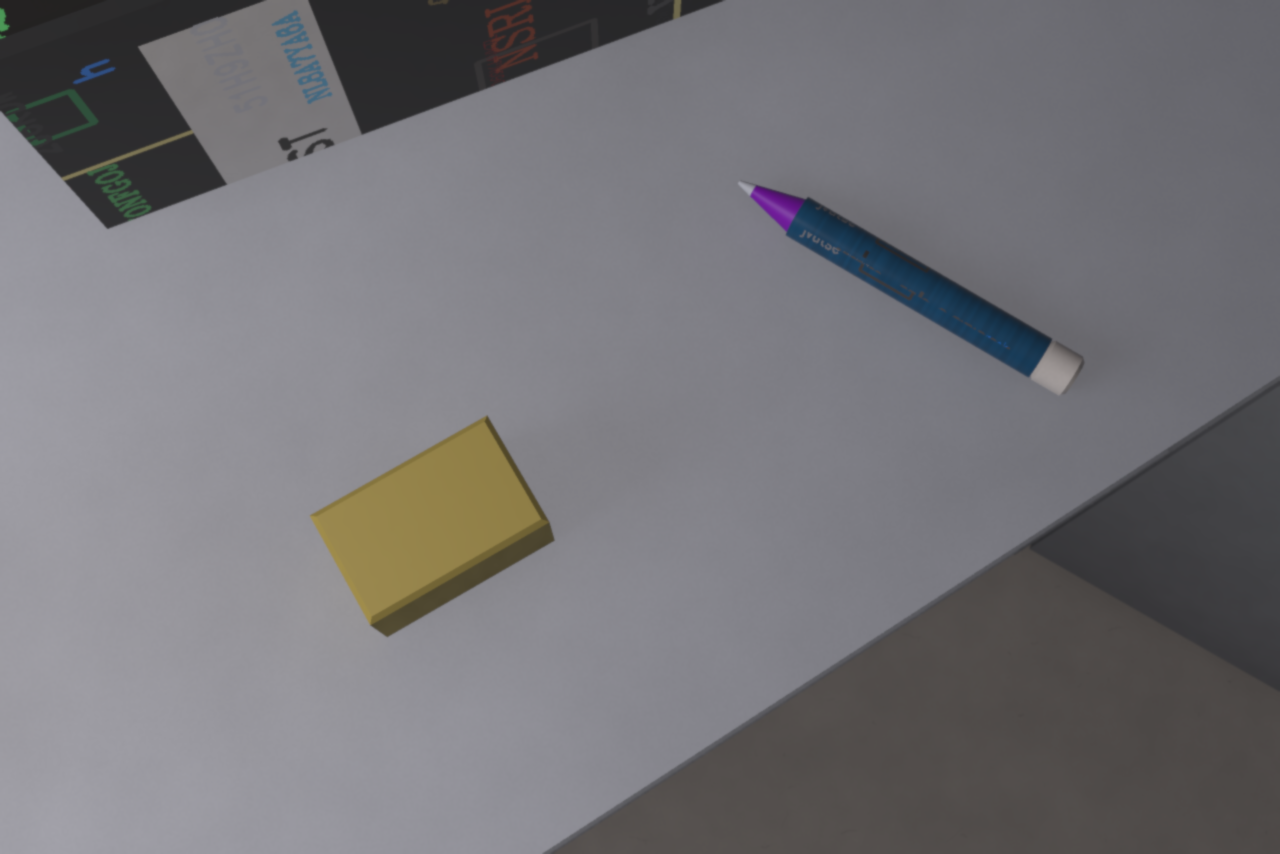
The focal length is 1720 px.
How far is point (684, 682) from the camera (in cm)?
39.7
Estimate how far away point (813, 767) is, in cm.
93.5
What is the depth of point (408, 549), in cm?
37.4
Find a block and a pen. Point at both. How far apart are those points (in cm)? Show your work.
Block: pixel (433, 527), depth ≈ 37.5 cm
Pen: pixel (921, 288), depth ≈ 40.7 cm
Offset across the image ≈ 12.4 cm
Depth offset = 40.7 − 37.5 = 3.2 cm
Total distance = √(offset across the image² + depth offset²) = √(12.4² + 3.2²) = 12.8 cm
